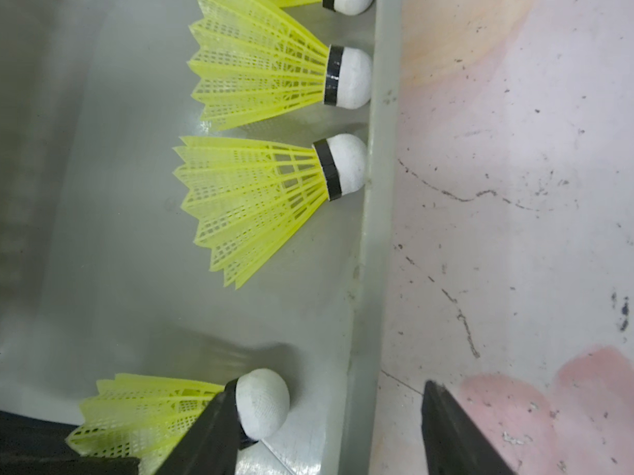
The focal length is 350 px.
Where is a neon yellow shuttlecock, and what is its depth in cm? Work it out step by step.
Pixel: (267, 70)
Opposite edges: (236, 126), (296, 21)
Span in the image = sqrt((296 - 236)^2 + (126 - 21)^2) = 121 px
Physical span: about 5.4 cm
Depth = focal length * physical span / span in the image = 350 * 5.4 / 121 = 15.6 cm
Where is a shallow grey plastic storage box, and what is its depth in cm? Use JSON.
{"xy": [68, 290], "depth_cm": 20.9}
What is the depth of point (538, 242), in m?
0.148
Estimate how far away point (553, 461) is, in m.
0.135
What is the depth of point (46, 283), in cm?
21.4
